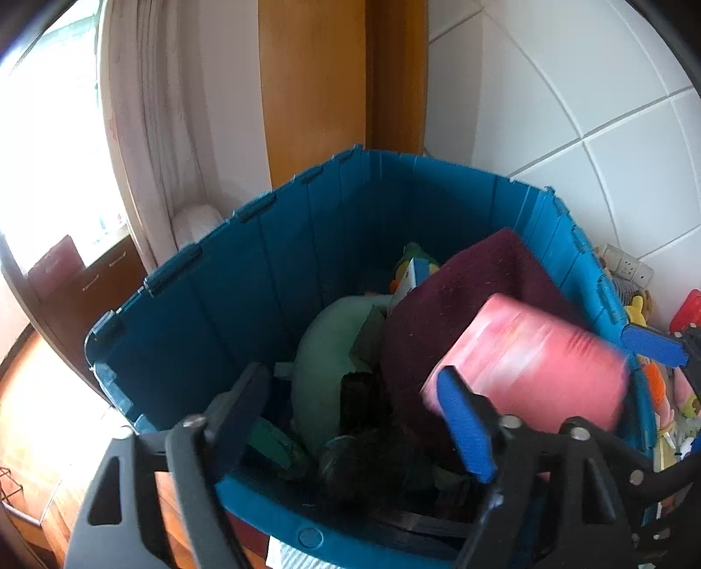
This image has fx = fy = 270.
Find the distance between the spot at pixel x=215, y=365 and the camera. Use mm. About 250 mm
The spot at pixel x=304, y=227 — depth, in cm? About 35.8 cm
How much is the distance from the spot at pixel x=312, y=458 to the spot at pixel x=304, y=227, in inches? About 11.4 in
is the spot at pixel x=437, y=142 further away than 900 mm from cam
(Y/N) N
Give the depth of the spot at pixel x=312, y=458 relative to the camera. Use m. About 0.251 m
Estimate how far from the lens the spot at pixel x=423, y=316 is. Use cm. About 20.8 cm
